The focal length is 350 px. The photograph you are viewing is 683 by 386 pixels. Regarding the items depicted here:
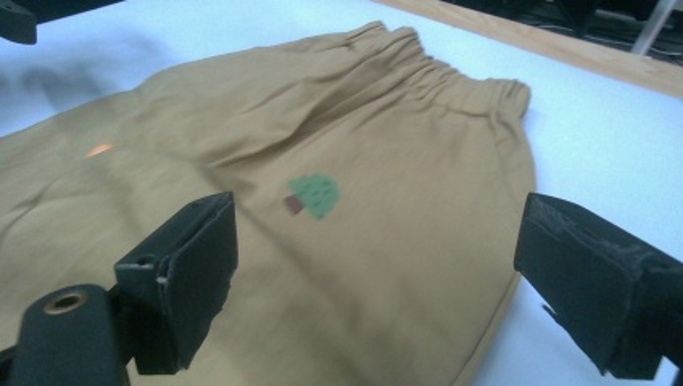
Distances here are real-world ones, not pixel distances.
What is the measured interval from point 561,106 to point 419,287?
0.185 m

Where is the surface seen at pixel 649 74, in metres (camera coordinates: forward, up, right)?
(0.314, 0.106, 0.279)

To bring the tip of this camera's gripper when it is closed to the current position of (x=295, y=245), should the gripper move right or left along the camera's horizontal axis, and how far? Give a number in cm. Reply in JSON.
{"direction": "left", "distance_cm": 3.3}

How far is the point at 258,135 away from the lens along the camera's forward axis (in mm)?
239

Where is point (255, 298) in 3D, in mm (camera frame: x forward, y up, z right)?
(170, -52, -42)

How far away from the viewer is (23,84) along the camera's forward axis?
336 mm

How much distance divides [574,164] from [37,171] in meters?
0.359

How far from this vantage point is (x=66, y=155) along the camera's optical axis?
25.5 cm

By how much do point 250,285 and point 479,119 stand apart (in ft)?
0.598

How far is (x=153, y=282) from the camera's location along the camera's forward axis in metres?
0.060

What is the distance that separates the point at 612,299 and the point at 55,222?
0.882 feet

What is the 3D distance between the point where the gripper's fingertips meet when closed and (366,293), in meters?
0.069

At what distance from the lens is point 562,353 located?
143 millimetres

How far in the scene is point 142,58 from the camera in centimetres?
35.6

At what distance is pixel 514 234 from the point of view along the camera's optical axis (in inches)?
7.14

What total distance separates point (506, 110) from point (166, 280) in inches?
9.26

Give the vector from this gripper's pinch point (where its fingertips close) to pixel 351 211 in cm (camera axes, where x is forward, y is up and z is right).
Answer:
(8.7, -0.4, -0.3)

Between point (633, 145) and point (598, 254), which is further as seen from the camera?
point (633, 145)

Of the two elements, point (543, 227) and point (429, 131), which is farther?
point (429, 131)

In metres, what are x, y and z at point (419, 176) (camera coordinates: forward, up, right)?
(0.212, 0.010, 0.048)

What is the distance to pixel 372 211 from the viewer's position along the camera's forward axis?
0.651 feet

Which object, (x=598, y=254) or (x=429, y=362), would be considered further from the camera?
(x=429, y=362)

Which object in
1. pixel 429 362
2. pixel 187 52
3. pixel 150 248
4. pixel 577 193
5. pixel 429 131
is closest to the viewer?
pixel 150 248

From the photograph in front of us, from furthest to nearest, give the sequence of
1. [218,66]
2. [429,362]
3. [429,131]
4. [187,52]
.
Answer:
[187,52]
[218,66]
[429,131]
[429,362]

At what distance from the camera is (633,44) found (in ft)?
4.546

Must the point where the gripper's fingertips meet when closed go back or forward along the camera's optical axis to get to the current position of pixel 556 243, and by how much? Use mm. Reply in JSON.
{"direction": "back", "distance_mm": 35}
